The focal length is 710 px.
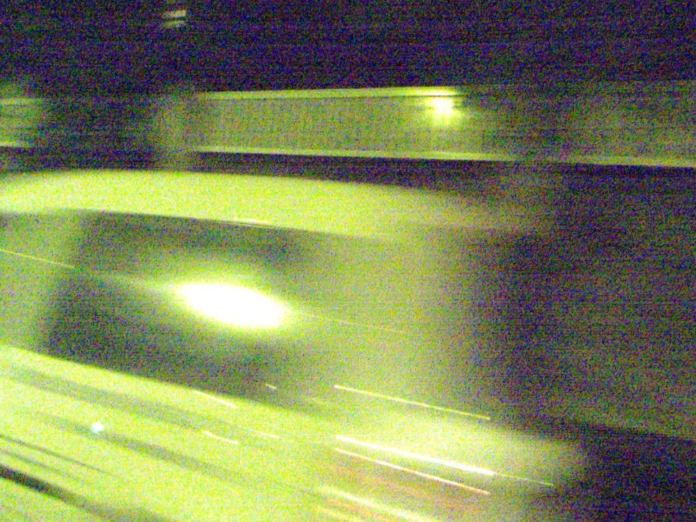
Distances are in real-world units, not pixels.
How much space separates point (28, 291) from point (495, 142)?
15.2 ft

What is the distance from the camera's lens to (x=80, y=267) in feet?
8.27

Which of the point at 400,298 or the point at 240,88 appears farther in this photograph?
the point at 240,88

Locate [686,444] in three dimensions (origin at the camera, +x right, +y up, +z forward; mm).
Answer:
(2384, -1250, 5067)

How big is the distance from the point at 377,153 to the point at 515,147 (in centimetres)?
174

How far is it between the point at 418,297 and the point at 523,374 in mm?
582

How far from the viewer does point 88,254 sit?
258 cm

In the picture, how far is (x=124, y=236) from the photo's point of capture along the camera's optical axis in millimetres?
2496

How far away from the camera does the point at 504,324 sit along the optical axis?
230 centimetres

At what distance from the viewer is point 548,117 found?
227 inches

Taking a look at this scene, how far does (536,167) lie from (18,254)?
12.2 feet

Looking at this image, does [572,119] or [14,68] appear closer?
[572,119]

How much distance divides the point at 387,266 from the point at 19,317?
1.42 m

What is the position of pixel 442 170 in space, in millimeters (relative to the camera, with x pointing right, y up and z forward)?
(952, 888, 7266)

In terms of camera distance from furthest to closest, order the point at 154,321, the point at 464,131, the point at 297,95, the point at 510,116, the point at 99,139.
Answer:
the point at 99,139 > the point at 297,95 > the point at 464,131 > the point at 510,116 > the point at 154,321

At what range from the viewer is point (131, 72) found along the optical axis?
26.2ft

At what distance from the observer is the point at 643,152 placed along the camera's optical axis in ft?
18.3

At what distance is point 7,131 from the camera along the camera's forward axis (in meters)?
9.17

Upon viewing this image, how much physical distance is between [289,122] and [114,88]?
2011 mm

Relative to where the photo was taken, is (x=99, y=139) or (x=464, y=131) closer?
(x=464, y=131)

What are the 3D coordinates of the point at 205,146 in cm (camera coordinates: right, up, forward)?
(-158, 121, 778)

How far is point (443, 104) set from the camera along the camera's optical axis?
5.29m

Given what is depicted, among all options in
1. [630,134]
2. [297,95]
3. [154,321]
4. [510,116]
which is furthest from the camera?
[297,95]
